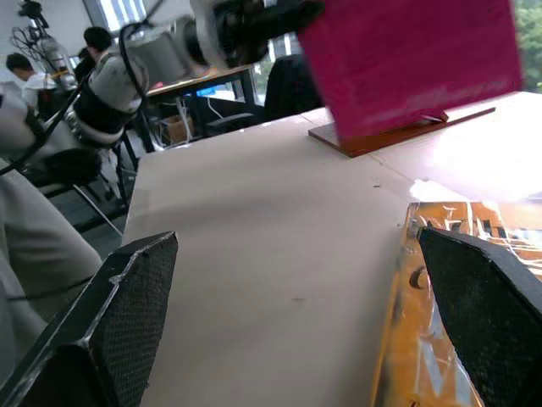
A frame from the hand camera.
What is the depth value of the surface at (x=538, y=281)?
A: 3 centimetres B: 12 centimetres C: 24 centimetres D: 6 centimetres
D
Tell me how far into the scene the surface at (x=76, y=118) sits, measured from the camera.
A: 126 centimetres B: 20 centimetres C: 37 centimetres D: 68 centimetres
C
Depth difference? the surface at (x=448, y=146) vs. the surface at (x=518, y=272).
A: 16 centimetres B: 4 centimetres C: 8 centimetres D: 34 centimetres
D
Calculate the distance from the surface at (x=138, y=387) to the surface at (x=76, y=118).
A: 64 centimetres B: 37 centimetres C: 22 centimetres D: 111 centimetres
B
